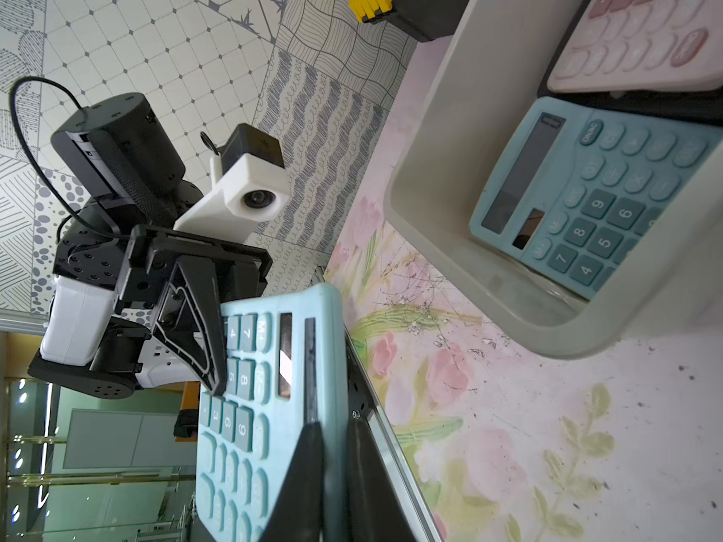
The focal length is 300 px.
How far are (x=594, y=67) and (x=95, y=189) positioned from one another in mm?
393

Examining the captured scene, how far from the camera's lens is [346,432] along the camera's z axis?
0.287 feet

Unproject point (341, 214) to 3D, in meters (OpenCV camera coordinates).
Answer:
(-0.055, -0.135, 0.772)

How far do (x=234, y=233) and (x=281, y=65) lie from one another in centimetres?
49.9

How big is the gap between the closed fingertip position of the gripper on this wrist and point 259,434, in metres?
0.055

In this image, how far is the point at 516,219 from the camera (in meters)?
0.281

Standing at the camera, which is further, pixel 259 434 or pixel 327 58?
pixel 327 58

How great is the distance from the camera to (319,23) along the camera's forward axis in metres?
0.568

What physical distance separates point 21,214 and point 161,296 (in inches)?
24.59

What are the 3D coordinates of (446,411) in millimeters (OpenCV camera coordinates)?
(98, 155, 376)

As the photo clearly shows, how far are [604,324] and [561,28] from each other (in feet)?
0.867

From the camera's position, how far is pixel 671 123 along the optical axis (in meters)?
0.218

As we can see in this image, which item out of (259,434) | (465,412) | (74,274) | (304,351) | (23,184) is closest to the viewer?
(304,351)

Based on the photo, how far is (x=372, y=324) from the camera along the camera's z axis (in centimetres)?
54.3

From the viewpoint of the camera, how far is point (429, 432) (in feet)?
1.273

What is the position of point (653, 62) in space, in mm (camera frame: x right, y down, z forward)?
(178, -120, 204)

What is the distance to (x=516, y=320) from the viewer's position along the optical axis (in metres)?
0.169

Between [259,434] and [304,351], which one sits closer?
[304,351]

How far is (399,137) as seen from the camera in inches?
23.37

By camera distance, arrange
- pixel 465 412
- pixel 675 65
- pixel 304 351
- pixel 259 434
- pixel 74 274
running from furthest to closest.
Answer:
pixel 465 412 → pixel 74 274 → pixel 675 65 → pixel 259 434 → pixel 304 351

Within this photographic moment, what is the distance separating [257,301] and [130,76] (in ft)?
1.965

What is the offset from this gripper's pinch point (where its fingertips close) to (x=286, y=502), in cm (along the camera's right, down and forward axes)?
(-0.7, -0.4, -3.2)

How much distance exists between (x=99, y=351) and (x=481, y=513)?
482 mm

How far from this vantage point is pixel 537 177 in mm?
271

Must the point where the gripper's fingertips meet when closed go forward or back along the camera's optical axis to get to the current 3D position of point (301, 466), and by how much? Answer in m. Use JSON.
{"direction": "back", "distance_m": 0.022}

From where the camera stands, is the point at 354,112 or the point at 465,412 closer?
the point at 465,412

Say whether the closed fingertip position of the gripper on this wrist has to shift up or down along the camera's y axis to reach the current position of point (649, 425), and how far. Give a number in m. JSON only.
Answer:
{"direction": "down", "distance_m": 0.051}
